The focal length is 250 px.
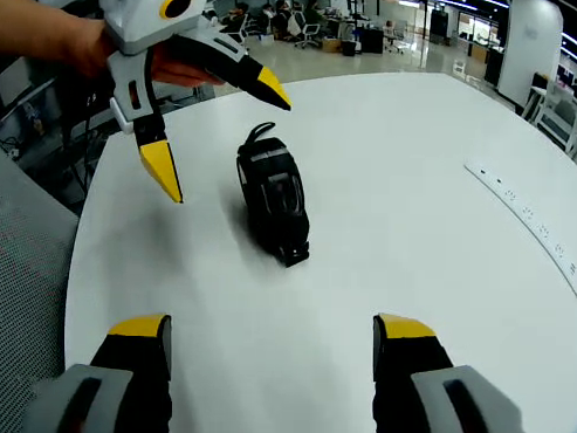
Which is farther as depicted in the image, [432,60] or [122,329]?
[432,60]

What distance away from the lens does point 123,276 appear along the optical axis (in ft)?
0.694

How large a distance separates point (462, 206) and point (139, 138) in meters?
0.355

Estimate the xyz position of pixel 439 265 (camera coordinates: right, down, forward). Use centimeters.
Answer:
(15.3, 5.0, 21.5)

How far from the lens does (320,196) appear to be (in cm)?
28.4

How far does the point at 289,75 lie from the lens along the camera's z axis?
303.3 centimetres

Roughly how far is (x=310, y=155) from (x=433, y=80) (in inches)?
26.17

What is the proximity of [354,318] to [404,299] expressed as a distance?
1.98 inches

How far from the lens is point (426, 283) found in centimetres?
20.3

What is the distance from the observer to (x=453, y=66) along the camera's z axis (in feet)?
11.810

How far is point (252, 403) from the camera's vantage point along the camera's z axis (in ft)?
0.468

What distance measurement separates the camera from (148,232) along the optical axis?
25.2cm

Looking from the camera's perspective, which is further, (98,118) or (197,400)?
(98,118)

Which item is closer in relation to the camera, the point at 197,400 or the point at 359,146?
the point at 197,400

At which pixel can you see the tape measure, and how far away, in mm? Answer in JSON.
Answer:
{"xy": [274, 197], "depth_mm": 196}

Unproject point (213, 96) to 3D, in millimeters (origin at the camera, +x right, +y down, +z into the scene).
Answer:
(-318, -520, 953)

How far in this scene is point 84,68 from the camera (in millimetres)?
133

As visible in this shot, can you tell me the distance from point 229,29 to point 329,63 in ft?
6.256
